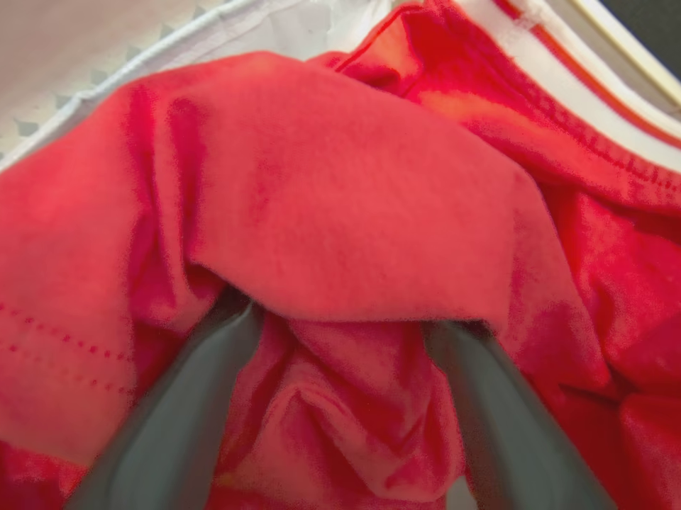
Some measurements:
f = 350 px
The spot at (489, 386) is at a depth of 6.8cm.
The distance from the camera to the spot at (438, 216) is 8.2cm.
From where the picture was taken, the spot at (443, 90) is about 11.4cm away.
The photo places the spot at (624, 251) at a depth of 10.9cm.
